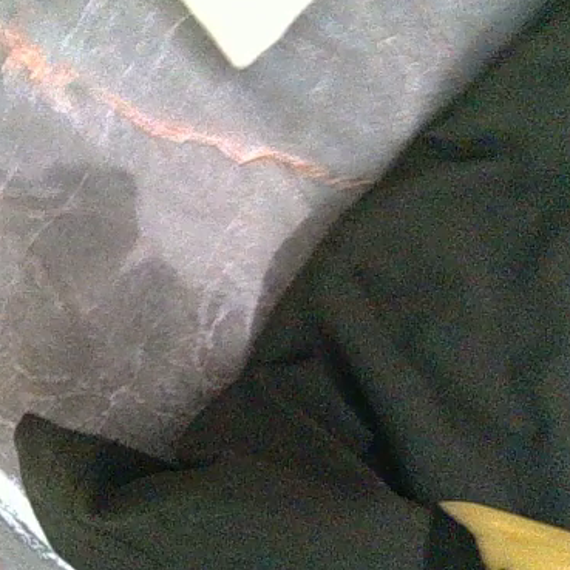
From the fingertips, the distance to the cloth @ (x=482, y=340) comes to 11 centimeters.
